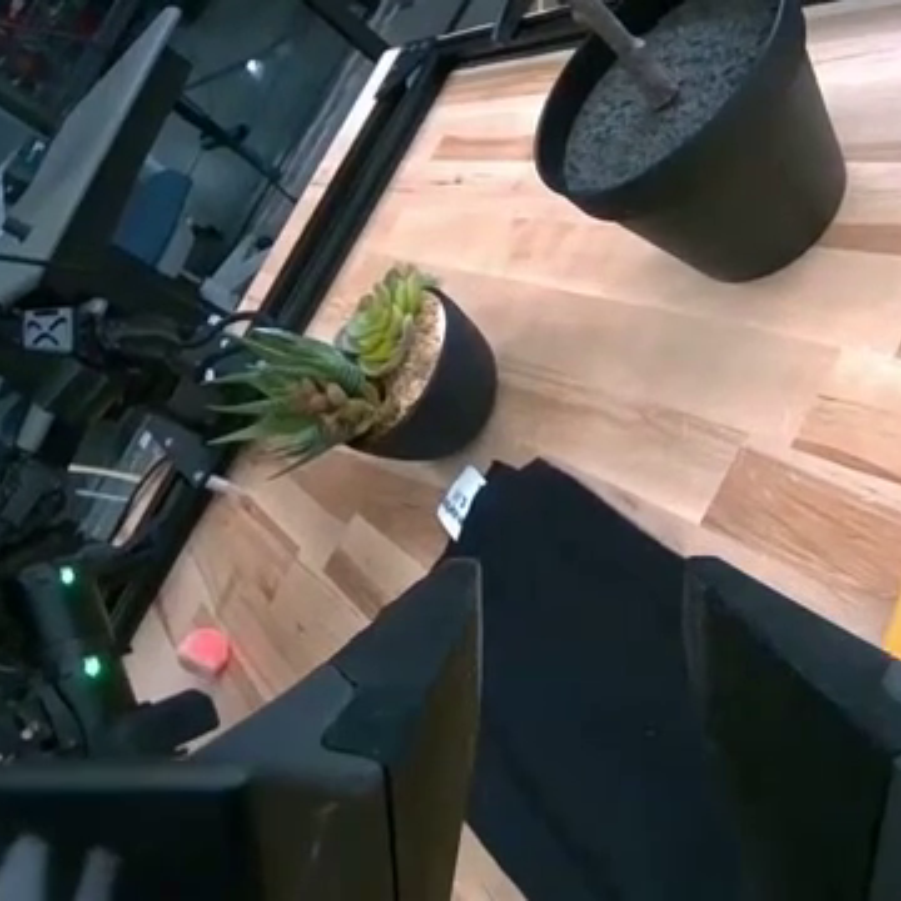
(1) I need the approach-axis distance from the fingertips to the black cloth near (596, 814). (Unit: centimetres) Return JSON.
Solution: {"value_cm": 14.4}
(2) For the fingers to point straight at the black cloth near (596, 814), how much horizontal and vertical travel is needed? (Unit: centimetres) Return JSON. Use signs: + is right and down.
Solution: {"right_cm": 2.0, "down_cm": 18.2}
(3) tcp to the small succulent near (376, 336) along the approach axis, how far
(Unit: centimetres) Return JSON.
Solution: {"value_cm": 34.6}
